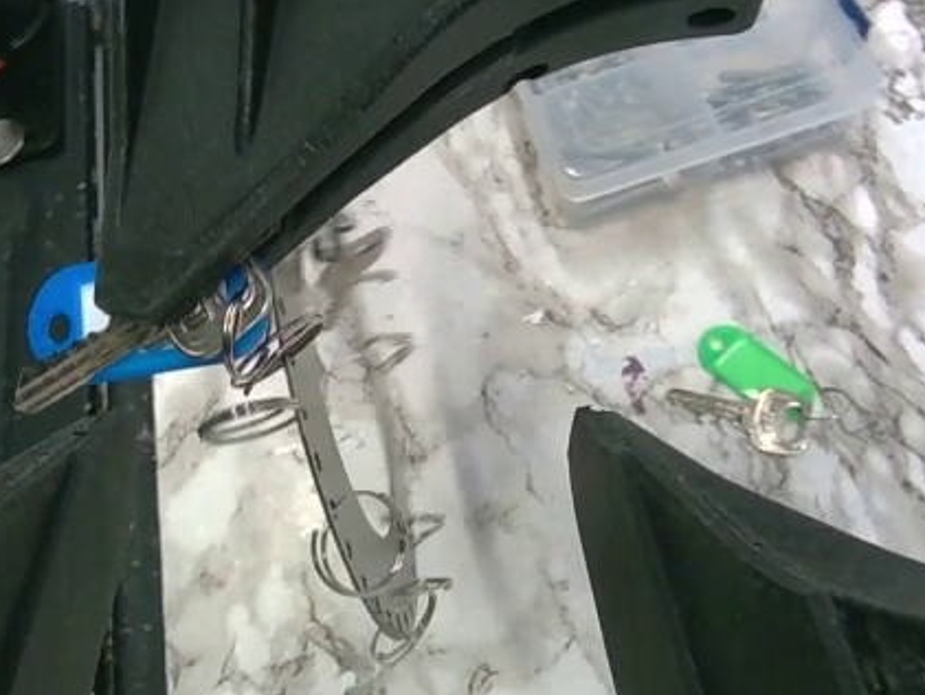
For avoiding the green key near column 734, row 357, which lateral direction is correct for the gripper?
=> Left
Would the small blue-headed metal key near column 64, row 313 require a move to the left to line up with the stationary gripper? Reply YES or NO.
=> NO
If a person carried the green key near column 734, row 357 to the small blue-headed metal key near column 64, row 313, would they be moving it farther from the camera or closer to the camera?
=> Closer
